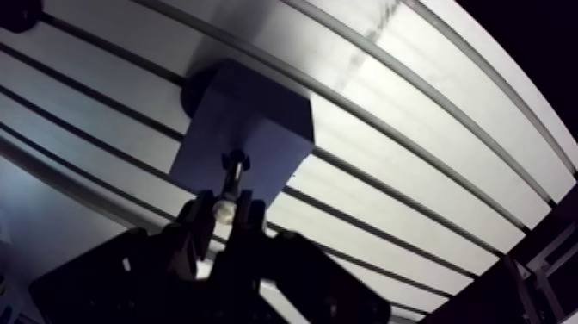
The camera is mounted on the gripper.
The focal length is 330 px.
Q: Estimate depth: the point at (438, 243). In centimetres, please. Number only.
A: 35.1
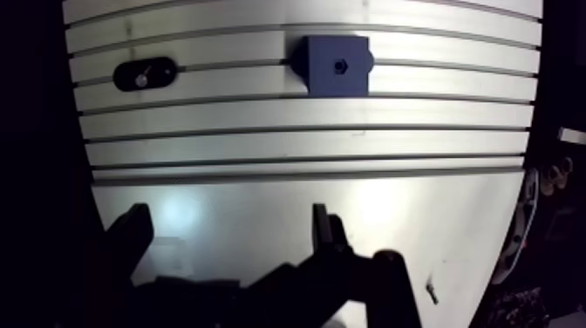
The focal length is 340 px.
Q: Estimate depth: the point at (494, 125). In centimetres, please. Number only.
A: 49.1
